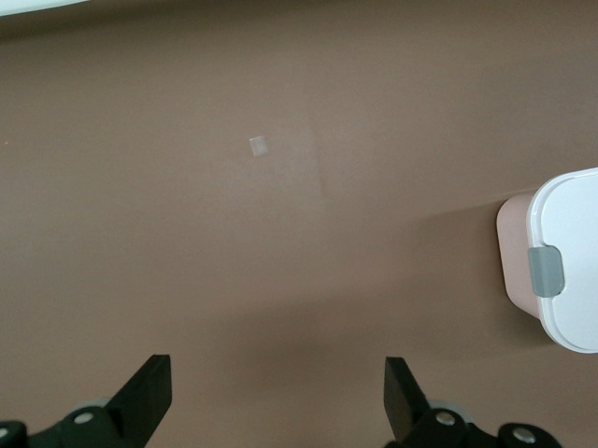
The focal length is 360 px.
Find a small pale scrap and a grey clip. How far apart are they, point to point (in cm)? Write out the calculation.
Small pale scrap: pixel (258, 142), depth ≈ 59.0 cm
Grey clip: pixel (547, 271), depth ≈ 45.2 cm
Difference in the image plane ≈ 42.6 cm
Depth difference = 59.0 − 45.2 = 13.8 cm
Total distance = √(difference in the image plane² + depth difference²) = √(42.6² + 13.8²) = 44.8 cm
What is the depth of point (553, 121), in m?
0.592
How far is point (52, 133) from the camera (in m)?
0.586
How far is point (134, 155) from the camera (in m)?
0.591
